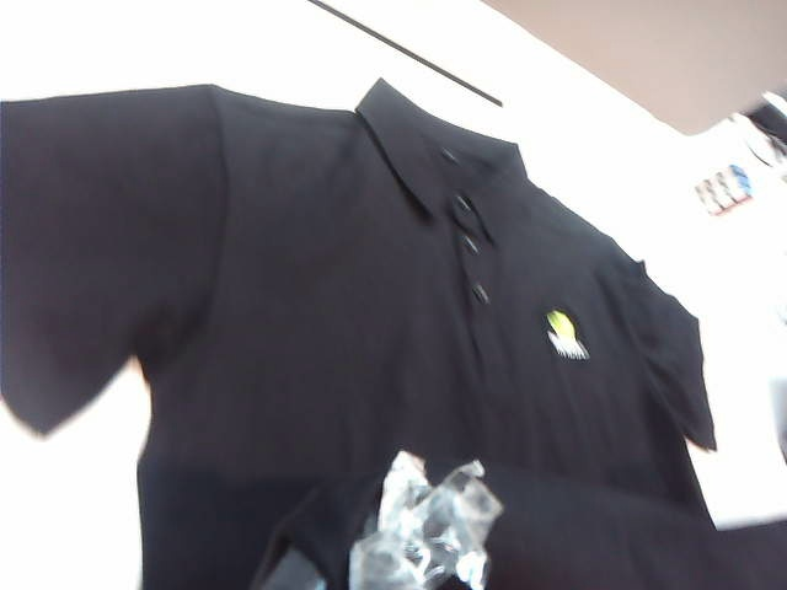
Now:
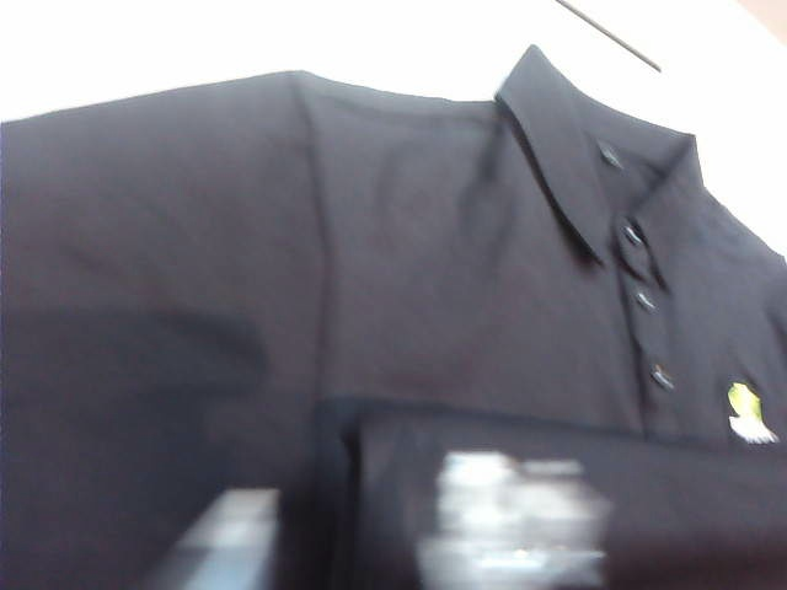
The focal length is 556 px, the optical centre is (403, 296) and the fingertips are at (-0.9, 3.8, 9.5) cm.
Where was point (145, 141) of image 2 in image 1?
[106, 122]
